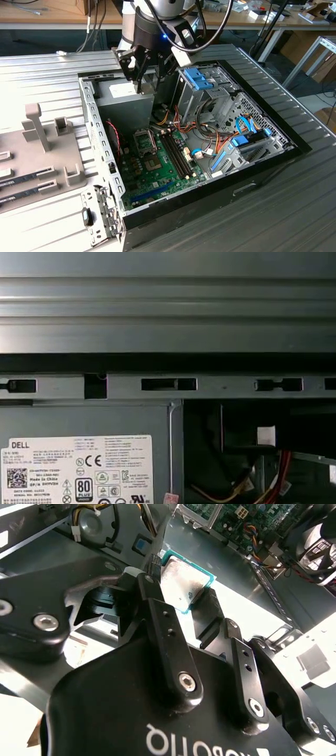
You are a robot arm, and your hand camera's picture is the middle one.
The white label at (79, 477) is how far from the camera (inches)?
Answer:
6.6 in
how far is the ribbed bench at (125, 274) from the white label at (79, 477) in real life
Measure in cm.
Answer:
23.5 cm
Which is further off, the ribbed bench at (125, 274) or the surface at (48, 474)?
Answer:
the ribbed bench at (125, 274)
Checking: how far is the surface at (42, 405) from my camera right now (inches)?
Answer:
6.6 in
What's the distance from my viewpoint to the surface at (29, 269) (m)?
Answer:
0.335 m
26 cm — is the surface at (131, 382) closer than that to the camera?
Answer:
yep
